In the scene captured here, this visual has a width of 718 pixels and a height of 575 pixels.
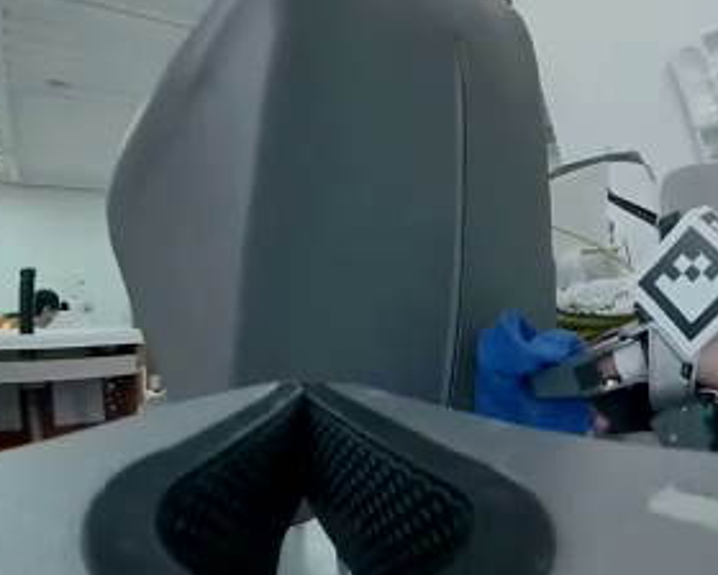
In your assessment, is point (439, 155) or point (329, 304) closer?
point (329, 304)

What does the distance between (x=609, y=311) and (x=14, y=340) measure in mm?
1232

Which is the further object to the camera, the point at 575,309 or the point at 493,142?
the point at 575,309

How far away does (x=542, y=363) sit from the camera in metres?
0.312

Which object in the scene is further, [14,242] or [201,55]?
[14,242]

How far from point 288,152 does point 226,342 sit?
10.4 cm

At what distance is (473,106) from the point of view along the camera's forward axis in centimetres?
27.9

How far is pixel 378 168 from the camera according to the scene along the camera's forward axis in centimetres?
22.8

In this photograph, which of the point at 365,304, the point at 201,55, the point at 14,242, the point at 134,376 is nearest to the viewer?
the point at 201,55

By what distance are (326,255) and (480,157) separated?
0.531 ft

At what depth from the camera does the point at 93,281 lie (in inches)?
190.77

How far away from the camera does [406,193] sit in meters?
0.247

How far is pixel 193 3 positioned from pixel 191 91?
115.00 inches

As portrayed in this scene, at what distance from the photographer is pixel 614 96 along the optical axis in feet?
9.901

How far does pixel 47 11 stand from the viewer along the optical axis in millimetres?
1769

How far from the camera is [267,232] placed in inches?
7.52

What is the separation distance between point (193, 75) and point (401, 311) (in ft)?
0.638

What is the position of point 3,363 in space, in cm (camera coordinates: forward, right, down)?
(71.6, -82.8, 23.0)

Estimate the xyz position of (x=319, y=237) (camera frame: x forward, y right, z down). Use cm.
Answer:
(21.0, -2.1, -2.7)

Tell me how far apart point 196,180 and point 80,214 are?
605.1cm

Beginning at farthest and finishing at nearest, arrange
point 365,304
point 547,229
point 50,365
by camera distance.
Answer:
1. point 50,365
2. point 547,229
3. point 365,304

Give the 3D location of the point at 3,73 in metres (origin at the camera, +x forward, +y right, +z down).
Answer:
(2.214, -3.151, -1.774)

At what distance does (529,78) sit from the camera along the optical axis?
33.4 cm
